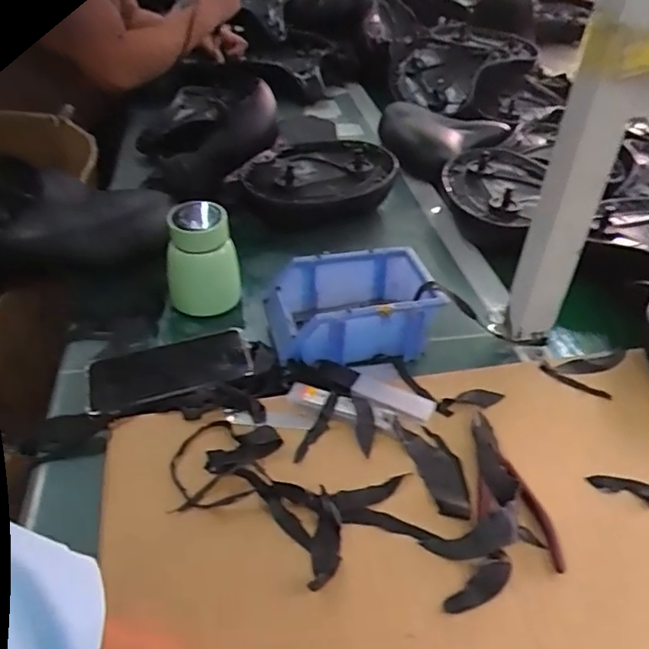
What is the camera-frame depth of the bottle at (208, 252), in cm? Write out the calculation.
Edge pixels: (204, 200), (204, 317)
Real size across the view ≈ 13.6 cm
Apparent size = 317 - 200 = 117 px
Focal length ≈ 580 px
Depth = focal length · real size / apparent size = 580 · 13.6 / 117 = 67.4 cm
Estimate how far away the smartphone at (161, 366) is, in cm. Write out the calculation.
Edge pixels: (88, 393), (249, 355)
Real size across the view ≈ 17.1 cm
Apparent size = √((249 - 88)² + (393 - 355)²) = 165 px
Depth = focal length · real size / apparent size = 580 · 17.1 / 165 = 60.1 cm
